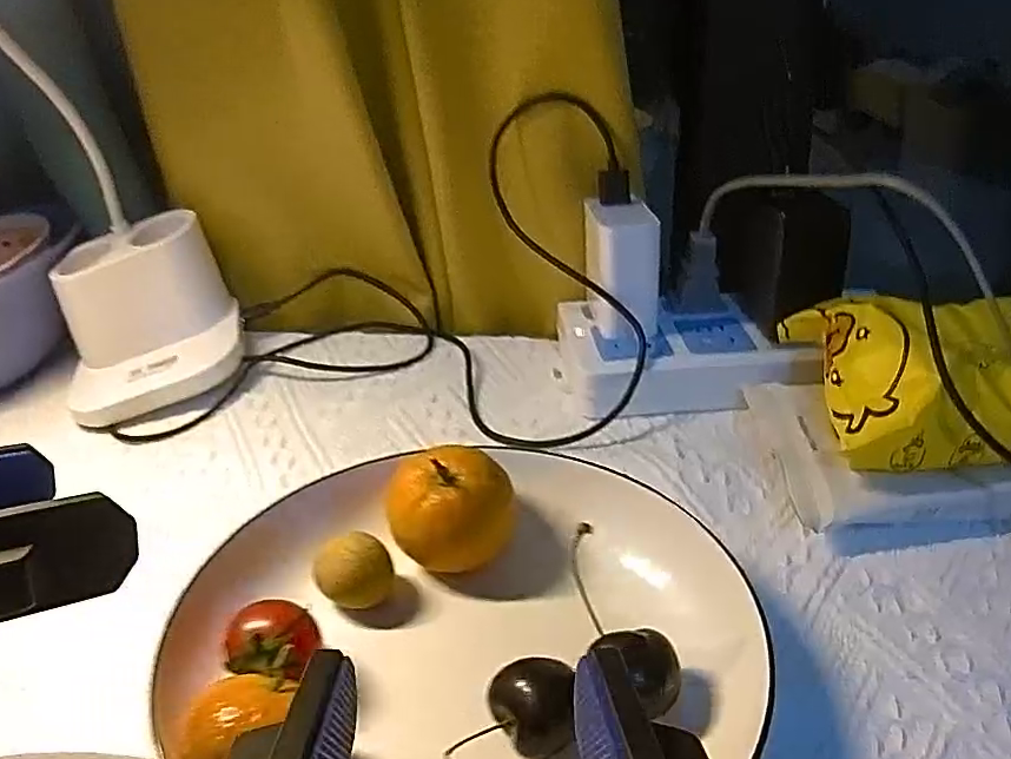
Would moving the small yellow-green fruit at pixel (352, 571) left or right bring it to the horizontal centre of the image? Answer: Right
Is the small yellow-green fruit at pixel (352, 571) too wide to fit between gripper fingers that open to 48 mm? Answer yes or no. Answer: No
